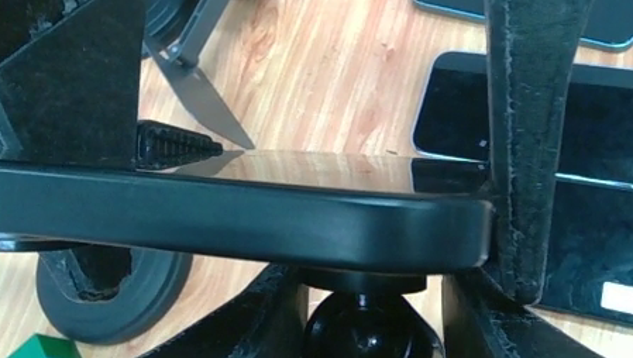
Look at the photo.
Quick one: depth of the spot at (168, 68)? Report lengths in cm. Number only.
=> 39.3
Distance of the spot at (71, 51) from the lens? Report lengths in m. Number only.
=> 0.114
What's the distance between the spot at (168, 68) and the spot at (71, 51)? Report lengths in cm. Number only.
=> 28.6
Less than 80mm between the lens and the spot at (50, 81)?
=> Nope.
